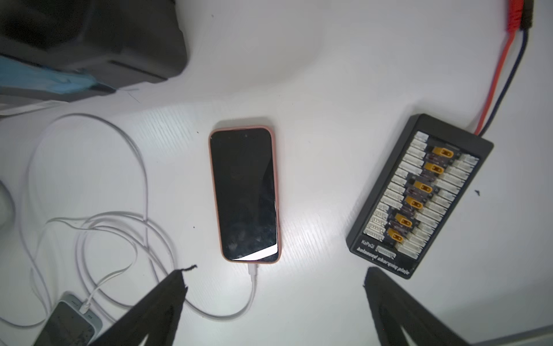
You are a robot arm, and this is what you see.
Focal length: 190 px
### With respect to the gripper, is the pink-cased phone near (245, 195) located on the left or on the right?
left

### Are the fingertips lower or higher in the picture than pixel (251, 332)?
higher

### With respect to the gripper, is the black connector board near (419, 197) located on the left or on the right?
right

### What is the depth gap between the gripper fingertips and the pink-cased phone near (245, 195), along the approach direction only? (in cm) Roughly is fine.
about 12 cm

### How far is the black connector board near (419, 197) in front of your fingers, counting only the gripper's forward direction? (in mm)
about 93 mm

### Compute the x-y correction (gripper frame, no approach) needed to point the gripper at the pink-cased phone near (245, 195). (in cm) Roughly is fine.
left: 3 cm, down: 3 cm

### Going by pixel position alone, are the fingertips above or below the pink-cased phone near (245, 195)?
below

